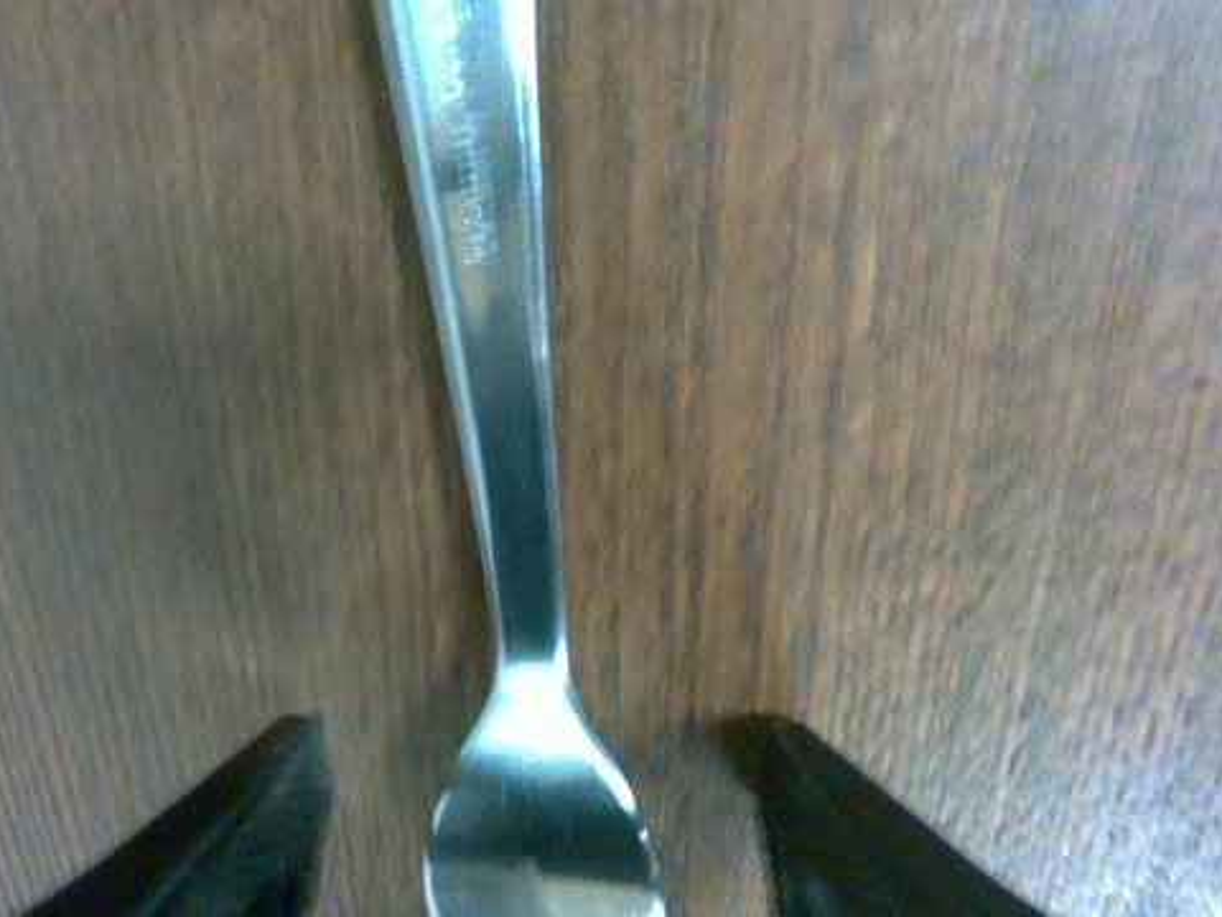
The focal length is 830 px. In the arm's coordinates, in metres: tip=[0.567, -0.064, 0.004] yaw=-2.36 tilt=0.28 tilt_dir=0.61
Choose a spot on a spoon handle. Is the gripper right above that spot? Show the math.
Spoon handle: pixel (459, 42)
Going straight down, the gripper lands at: (533, 758)
Gap right in the image ≈ -0.009 m
Gap up in the image ≈ 0.075 m
Image right, in the arm's axes = (cos(yaw), sin(yaw)) = (cos(-2.36), sin(-2.36)) = (-0.710, -0.704)
Image up, in the arm's axes = (-sin(yaw), cos(yaw)) = (0.704, -0.710)
Move = gap right · image right + gap up · image up = -0.009 · (-0.710, -0.704) + 0.075 · (0.704, -0.710) = (0.059, -0.047) m
Target = tip + move = (0.567, -0.064) + (0.059, -0.047) = (0.626, -0.111) m
Length of the move = √(0.059² + (-0.047)²) = 0.075 m
Lined up (within 0.02 m)? 0.075 ≥ 0.02, so no
